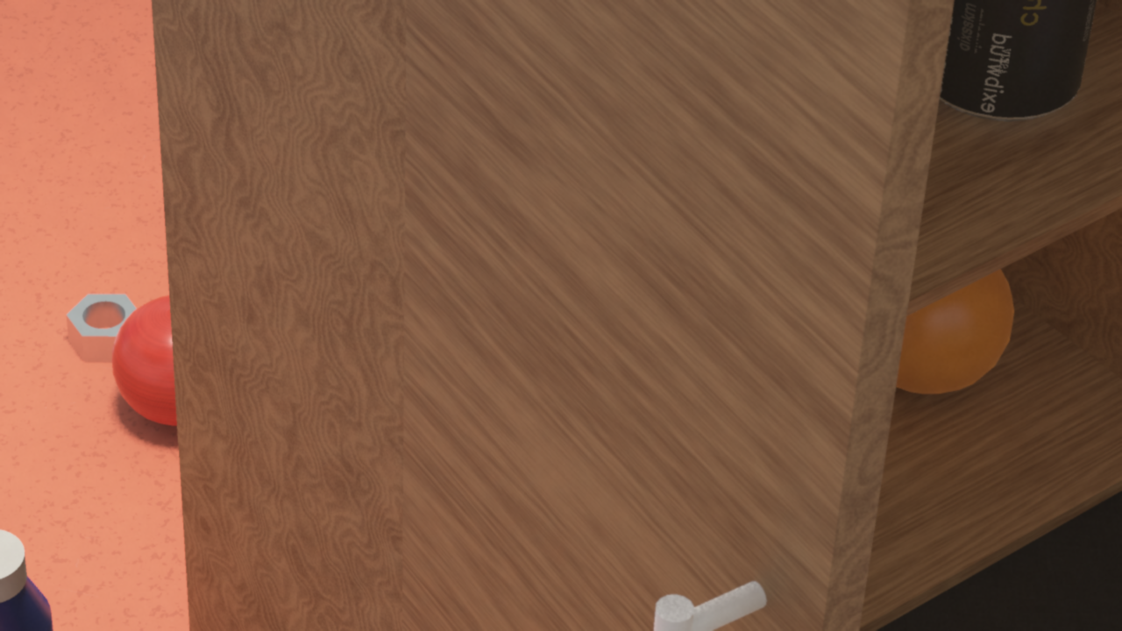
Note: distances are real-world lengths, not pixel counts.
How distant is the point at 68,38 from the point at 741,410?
36.08 inches

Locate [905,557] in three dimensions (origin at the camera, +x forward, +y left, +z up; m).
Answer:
(1.362, -0.158, -0.111)

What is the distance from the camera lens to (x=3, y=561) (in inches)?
46.58

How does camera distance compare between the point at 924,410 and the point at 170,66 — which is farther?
the point at 924,410

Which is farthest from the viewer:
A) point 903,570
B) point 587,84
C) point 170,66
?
point 903,570

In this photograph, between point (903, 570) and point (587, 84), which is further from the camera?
point (903, 570)

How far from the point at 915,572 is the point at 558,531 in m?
0.43

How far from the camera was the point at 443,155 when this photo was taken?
3.073 ft

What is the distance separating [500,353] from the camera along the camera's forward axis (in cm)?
94.9

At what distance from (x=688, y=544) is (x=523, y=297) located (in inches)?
3.83

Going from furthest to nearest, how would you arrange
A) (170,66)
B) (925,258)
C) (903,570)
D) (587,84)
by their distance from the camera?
(903,570) > (925,258) > (170,66) > (587,84)

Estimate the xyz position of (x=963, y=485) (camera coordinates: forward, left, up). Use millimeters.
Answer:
(1400, -190, -80)

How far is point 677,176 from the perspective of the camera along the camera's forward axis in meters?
0.81

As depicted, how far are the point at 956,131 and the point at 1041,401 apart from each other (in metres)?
0.21

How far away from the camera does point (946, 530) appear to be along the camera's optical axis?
1376 mm

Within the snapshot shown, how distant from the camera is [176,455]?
4.617 feet

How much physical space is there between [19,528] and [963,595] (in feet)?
1.43

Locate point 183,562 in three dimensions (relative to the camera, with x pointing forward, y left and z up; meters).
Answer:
(1.353, 0.172, -0.113)

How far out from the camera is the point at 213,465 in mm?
1221

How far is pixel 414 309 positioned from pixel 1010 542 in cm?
46.8

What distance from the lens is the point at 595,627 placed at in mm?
957

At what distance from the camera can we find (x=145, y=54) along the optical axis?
1654 millimetres
